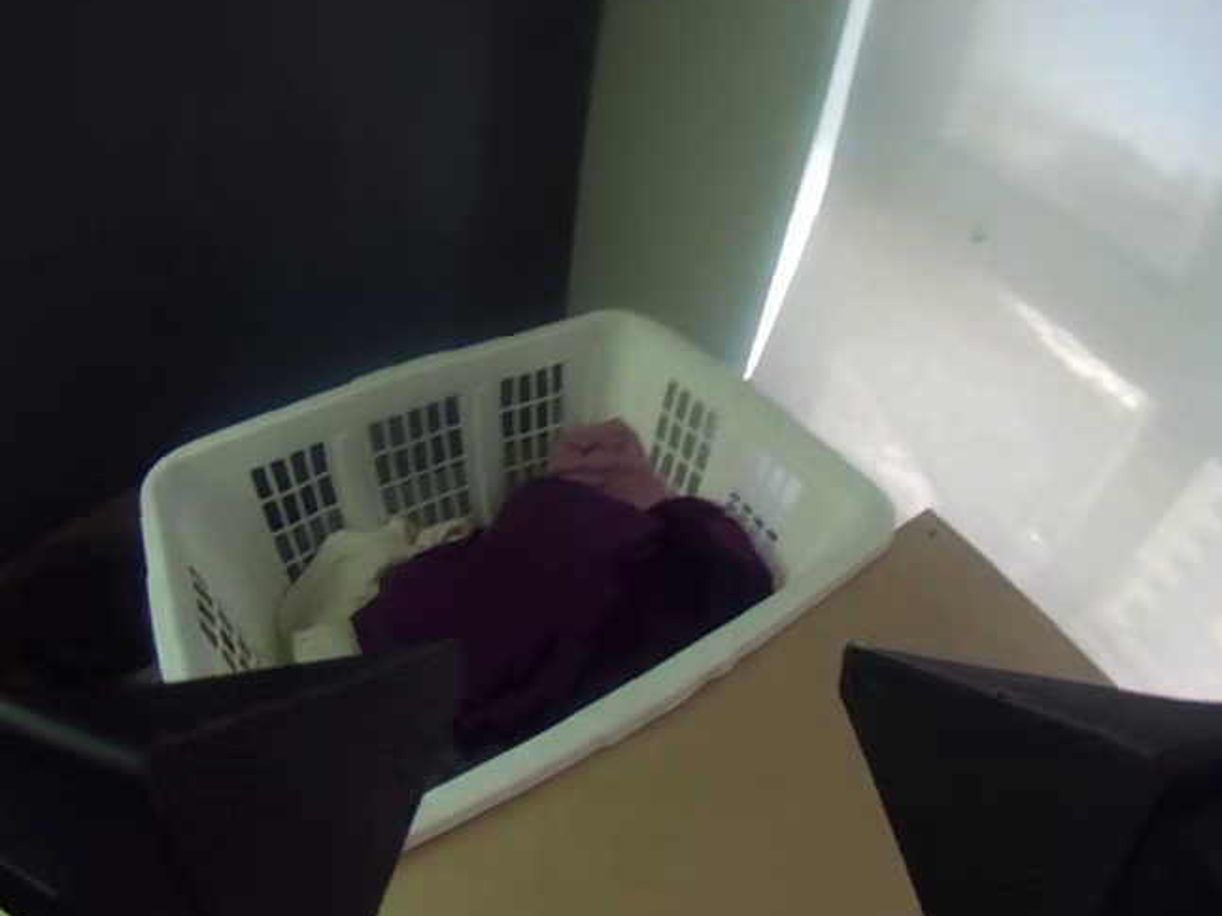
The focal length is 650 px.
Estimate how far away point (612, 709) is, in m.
0.36
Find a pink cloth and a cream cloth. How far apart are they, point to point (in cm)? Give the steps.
Pink cloth: pixel (607, 458), depth ≈ 74.3 cm
Cream cloth: pixel (340, 588), depth ≈ 58.9 cm
Gap in the image plane ≈ 28.9 cm
Depth gap = 74.3 - 58.9 = 15.4 cm
Total distance = sqrt(gap in the image plane^2 + depth gap^2) = sqrt(28.9^2 + 15.4^2) = 32.7 cm
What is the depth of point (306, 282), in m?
1.00
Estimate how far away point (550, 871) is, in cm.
30.3
